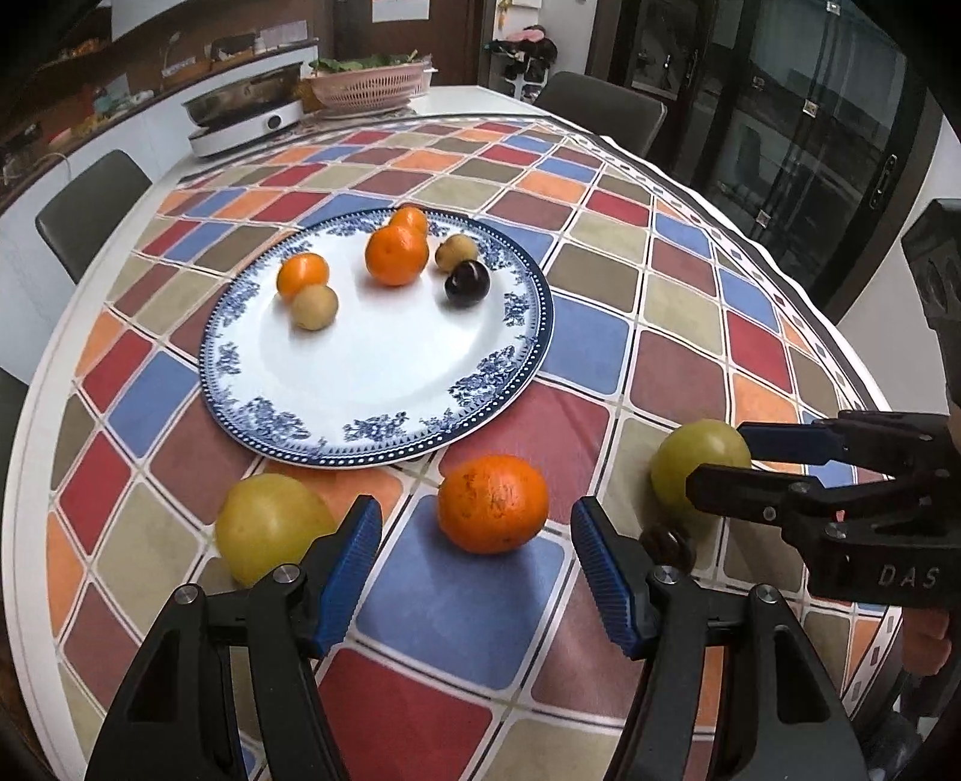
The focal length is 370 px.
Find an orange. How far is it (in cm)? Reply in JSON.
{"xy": [492, 503], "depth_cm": 11.8}
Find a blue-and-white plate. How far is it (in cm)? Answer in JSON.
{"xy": [408, 372], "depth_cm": 18.6}
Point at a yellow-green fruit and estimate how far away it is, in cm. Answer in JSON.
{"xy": [268, 521], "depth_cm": 10.3}
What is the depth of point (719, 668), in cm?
11.2
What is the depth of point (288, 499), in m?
0.112
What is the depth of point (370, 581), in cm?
13.4
